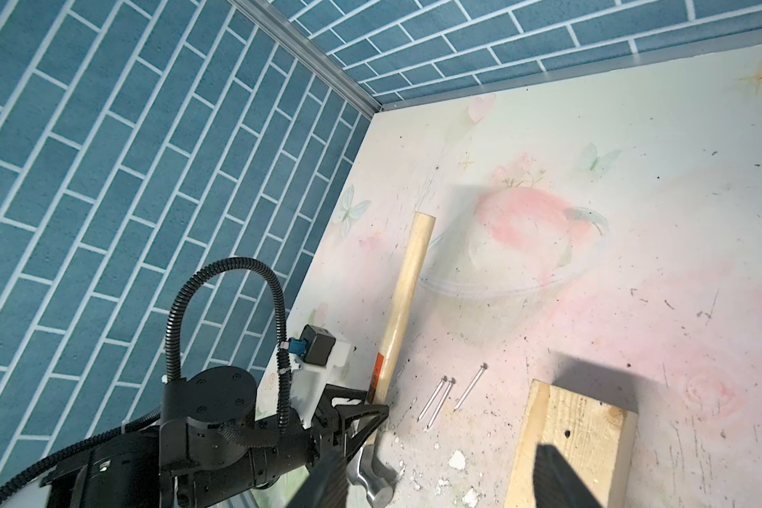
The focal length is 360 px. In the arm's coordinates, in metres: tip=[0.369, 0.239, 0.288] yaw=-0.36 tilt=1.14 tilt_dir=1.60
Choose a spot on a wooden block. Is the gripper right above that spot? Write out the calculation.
Wooden block: pixel (567, 420)
Going straight down, the gripper lands at: (661, 480)
Gap right in the image ≈ -0.051 m
Gap up in the image ≈ 0.039 m
Image right, in the arm's axes = (cos(yaw), sin(yaw)) = (cos(-0.36), sin(-0.36)) = (0.936, -0.352)
Image up, in the arm's axes = (-sin(yaw), cos(yaw)) = (0.352, 0.936)
Move = gap right * image right + gap up * image up = -0.051 * (0.936, -0.352) + 0.039 * (0.352, 0.936) = (-0.034, 0.054) m
Goal = tip + move = (0.369, 0.239) + (-0.034, 0.054) = (0.335, 0.293) m
Length of the move = sqrt((-0.034)^2 + 0.054^2) = 0.064 m
Lined up (within 0.02 m)? 0.064 >= 0.02, so no
